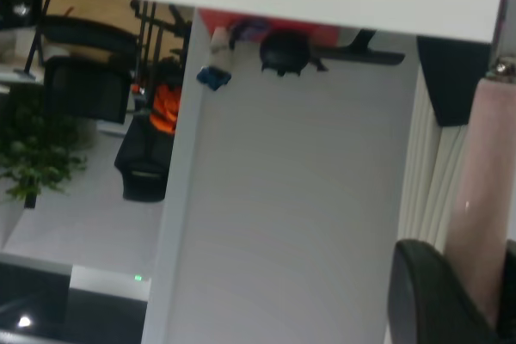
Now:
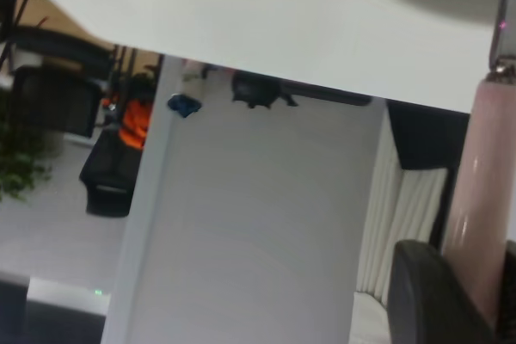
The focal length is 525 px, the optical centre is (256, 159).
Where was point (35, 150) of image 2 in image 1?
[70, 142]
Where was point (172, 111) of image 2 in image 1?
[202, 84]
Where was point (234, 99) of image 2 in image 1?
[263, 68]
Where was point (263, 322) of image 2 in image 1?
[304, 288]
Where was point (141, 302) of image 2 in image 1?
[183, 274]
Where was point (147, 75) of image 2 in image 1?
[174, 58]
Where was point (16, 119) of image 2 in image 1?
[50, 110]
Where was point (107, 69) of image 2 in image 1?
[134, 54]
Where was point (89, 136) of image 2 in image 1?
[121, 123]
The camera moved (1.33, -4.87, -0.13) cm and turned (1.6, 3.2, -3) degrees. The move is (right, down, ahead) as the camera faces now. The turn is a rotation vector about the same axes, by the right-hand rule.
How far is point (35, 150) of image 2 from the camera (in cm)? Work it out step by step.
Match in image 1: (70, 142)
Lens distortion: small
With the camera's turn undone = (70, 142) rotated by (-1.6, -3.2, 3) degrees = (37, 146)
Shift in y = 146 - 150 = -4 px, too small to triangulate
Depth ≈ 564.5 cm
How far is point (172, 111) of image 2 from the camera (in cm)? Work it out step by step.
Match in image 1: (202, 84)
Lens distortion: small
With the camera's turn undone = (202, 84) rotated by (-1.6, -3.2, 3) degrees = (176, 95)
Shift in y = 95 - 111 = -16 px
Pixels from centre = 95 - 159 = -64 px
Depth = (focal length * move down - pixels from centre * move ahead) / shift = (525 * (-4.87) - (-64) * (-0.13)) / (-16) = (-2556.75 - 8.32) / (-16) = -2565.07 / (-16) = 160.3 cm
